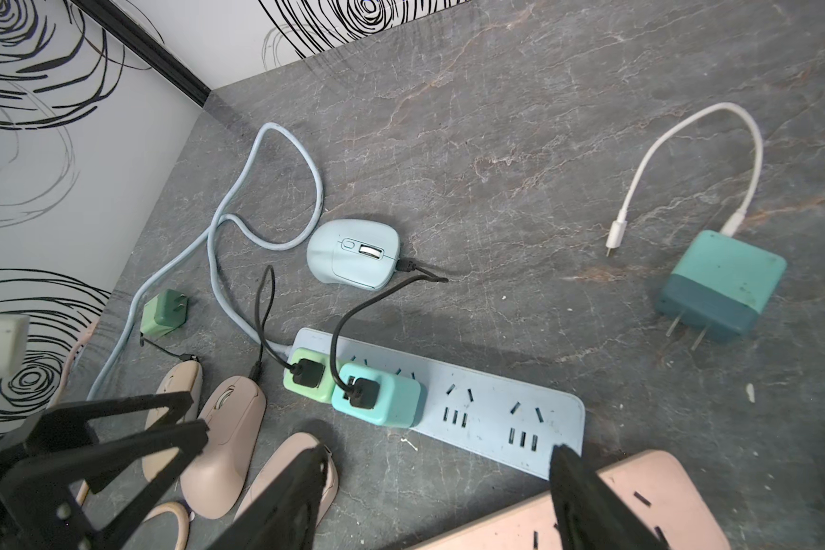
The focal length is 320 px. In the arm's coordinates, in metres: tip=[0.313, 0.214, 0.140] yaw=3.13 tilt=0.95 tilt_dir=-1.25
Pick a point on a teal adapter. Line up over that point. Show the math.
Teal adapter: at (725, 278)
Going straight down, the gripper lands at: (513, 448)
Offset right in the image ~ 0.118 m
Offset up in the image ~ 0.078 m
Image right, in the arm's axes = (cos(yaw), sin(yaw)) = (cos(3.13), sin(3.13)) = (-1.000, 0.012)
Image up, in the arm's axes = (-sin(yaw), cos(yaw)) = (-0.012, -1.000)
Move = offset right * image right + offset up * image up = 0.118 * (-1.000, 0.012) + 0.078 * (-0.012, -1.000) = (-0.119, -0.077) m
Target = tip + move = (0.313, 0.214) + (-0.119, -0.077) = (0.194, 0.137) m
Length of the move = sqrt((-0.119)**2 + (-0.077)**2) = 0.142 m
Already lined up (within 0.02 m)? 0.142 >= 0.02, so no
